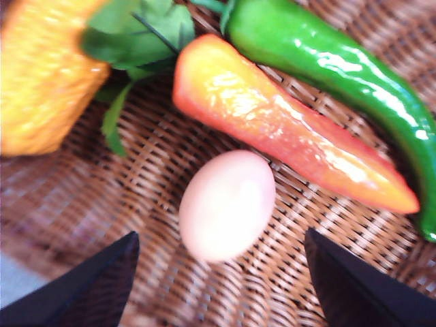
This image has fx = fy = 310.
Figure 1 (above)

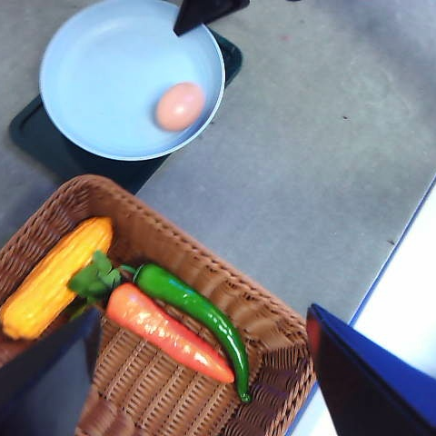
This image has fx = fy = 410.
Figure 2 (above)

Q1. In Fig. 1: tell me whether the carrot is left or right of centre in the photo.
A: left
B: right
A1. B

